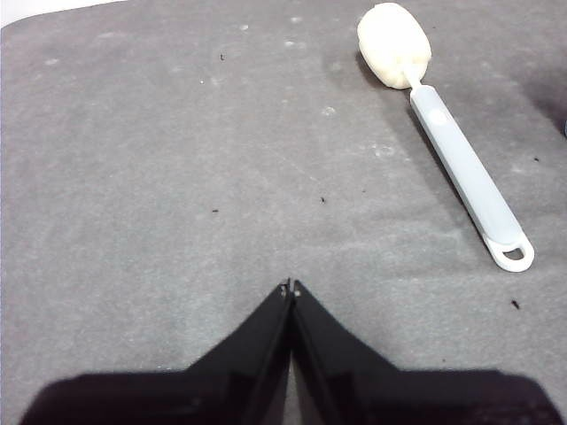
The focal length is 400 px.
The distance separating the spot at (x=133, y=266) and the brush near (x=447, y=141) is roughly 21 cm.
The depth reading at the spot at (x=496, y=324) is 19 cm.
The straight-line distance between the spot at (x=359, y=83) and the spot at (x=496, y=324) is 25 cm.
